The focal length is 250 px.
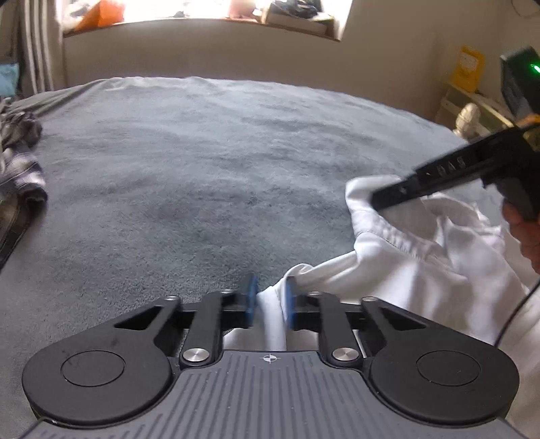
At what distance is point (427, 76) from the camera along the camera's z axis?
3.459 feet

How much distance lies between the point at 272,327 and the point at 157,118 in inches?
12.05

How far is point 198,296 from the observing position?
5.72 inches

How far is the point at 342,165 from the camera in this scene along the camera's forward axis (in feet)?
0.947

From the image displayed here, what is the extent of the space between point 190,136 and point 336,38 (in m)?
1.142

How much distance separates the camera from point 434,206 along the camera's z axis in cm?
23.0

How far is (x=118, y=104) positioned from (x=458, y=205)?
1.652 ft

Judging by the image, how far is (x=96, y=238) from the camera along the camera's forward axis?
155 millimetres

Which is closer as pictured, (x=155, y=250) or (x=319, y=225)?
(x=155, y=250)

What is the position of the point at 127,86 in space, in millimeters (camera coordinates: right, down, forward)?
(-284, -265, 383)

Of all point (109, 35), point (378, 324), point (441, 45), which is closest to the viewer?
point (378, 324)

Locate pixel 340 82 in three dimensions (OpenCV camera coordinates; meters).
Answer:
(0.341, -0.701, 1.097)

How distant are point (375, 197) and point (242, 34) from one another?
1083 millimetres

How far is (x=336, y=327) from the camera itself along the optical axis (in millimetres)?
74

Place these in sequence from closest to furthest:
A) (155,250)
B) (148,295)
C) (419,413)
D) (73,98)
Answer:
(419,413) → (148,295) → (155,250) → (73,98)

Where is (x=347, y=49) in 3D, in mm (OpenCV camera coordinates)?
(365, -841, 985)

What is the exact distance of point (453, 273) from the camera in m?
0.175

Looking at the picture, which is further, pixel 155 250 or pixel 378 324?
pixel 155 250

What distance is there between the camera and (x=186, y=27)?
819 millimetres

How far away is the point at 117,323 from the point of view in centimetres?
6.9

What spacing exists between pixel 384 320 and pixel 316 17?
4.703ft

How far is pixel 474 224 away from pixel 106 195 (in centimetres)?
38.0

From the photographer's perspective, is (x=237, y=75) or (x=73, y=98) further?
(x=237, y=75)
